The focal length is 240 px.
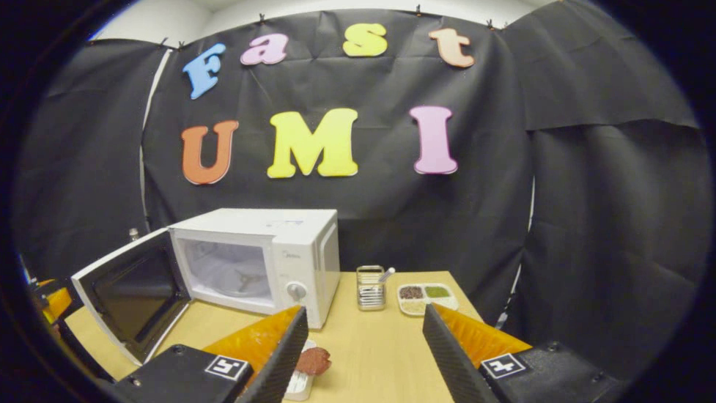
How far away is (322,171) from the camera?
2.869ft

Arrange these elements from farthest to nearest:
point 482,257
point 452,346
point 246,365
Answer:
1. point 482,257
2. point 452,346
3. point 246,365

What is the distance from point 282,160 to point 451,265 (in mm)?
821

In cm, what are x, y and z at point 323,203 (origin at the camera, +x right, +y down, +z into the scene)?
(-13.0, 0.7, 88.4)

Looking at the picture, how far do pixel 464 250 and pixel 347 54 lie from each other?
1038 mm

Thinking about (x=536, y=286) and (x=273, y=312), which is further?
(x=536, y=286)

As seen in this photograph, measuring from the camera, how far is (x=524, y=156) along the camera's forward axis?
0.76 m

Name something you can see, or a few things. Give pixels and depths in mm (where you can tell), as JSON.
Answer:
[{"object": "metal holder", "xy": [369, 287], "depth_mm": 598}, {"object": "divided condiment tray", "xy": [426, 298], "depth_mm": 560}, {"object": "microwave", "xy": [259, 258]}, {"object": "food", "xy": [313, 361], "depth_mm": 282}]

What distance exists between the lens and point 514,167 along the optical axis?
0.77 m

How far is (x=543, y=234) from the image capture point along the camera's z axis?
662 mm

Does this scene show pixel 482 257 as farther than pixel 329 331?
Yes

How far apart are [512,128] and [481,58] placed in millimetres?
393

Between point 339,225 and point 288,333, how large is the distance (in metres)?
0.78

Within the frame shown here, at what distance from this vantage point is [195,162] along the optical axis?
0.87 m

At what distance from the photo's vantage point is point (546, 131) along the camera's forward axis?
632mm

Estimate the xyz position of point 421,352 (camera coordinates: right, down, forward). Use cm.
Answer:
(12.7, 33.8, 36.6)

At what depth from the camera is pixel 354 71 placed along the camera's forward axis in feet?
2.71

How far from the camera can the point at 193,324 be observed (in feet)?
1.33
